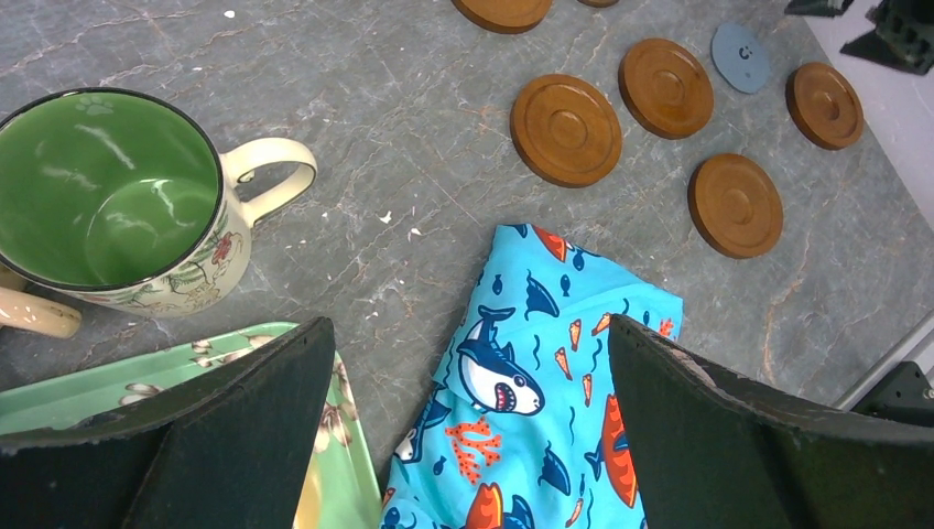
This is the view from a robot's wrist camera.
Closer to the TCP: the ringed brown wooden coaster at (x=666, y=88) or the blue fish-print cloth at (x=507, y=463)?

The blue fish-print cloth, it's closer.

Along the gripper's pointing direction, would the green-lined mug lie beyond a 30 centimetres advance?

Nope

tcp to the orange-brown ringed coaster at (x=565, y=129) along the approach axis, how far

It's 29.3 centimetres.

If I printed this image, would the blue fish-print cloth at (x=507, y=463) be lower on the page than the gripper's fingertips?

Yep.

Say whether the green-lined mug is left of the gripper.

Yep

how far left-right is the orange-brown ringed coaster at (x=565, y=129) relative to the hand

For the orange-brown ringed coaster at (x=565, y=129): 8.7 centimetres to the right.

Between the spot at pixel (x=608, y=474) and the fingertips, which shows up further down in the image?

In the image, the spot at pixel (x=608, y=474) appears further down.

